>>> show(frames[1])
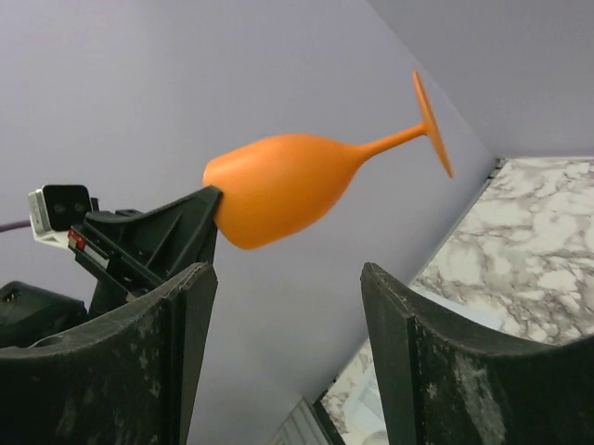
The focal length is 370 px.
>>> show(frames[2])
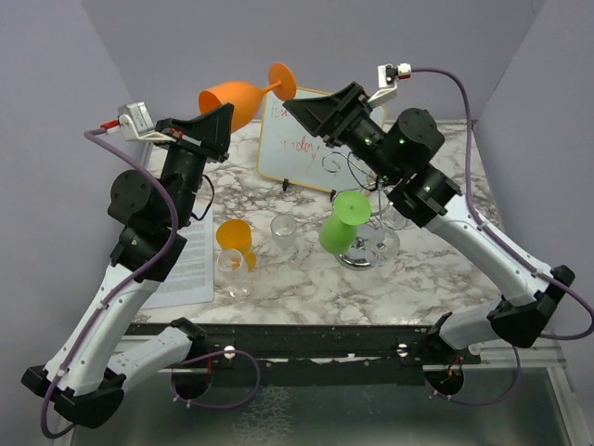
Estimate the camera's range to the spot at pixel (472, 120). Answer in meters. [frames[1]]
0.843 m
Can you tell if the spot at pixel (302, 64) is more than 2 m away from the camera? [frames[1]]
no
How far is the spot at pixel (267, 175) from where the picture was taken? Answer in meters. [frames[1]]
0.256 m
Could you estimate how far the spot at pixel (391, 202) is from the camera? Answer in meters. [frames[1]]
0.825 m
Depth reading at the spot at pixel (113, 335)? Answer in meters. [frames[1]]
0.077 m
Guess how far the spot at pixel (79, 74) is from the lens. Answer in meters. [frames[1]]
0.588 m
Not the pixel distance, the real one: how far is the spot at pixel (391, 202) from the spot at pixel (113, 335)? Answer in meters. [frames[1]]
0.792 m
